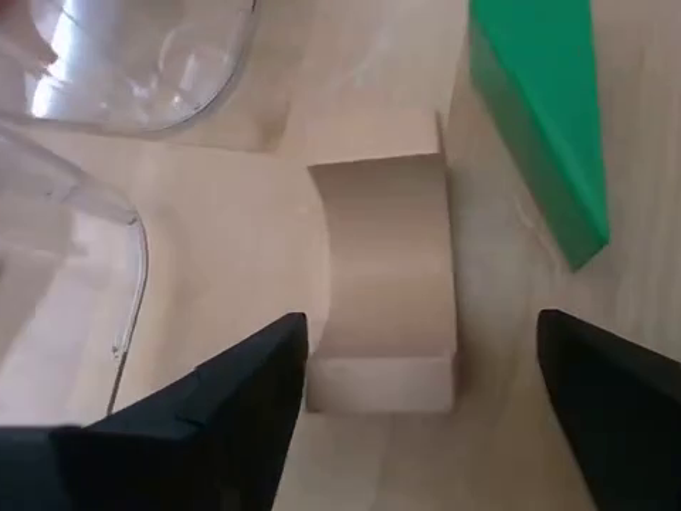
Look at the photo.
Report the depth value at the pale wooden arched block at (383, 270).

11.0 cm.

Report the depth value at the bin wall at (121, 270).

14.3 cm.

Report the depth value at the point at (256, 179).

13.7 cm.

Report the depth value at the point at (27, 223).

15.8 cm.

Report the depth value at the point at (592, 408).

8.0 cm.

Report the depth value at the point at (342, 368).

8.8 cm.

